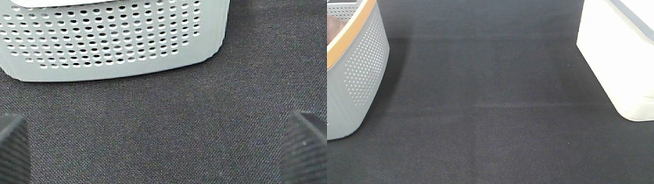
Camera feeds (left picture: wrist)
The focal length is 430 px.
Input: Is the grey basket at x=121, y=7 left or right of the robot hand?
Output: left
